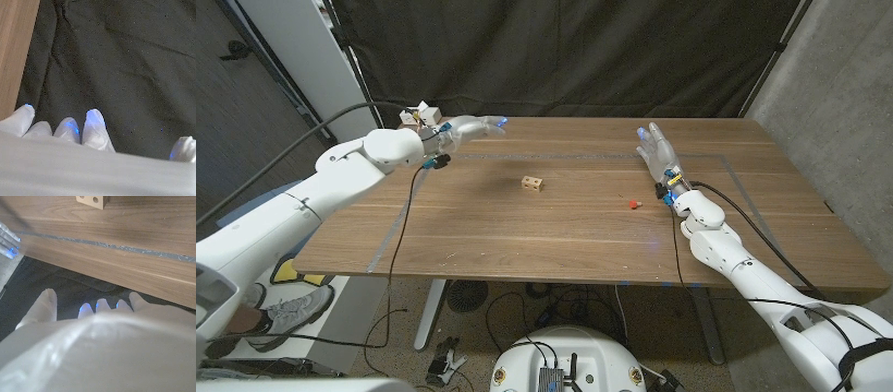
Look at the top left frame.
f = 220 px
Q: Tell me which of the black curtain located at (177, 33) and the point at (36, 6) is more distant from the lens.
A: the black curtain located at (177, 33)
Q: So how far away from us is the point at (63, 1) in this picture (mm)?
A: 564 millimetres
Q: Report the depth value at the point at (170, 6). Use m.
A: 0.641 metres
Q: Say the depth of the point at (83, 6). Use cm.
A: 57.5 centimetres
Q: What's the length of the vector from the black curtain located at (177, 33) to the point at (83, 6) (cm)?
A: 27.1 centimetres
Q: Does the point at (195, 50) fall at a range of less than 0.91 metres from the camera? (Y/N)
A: Y
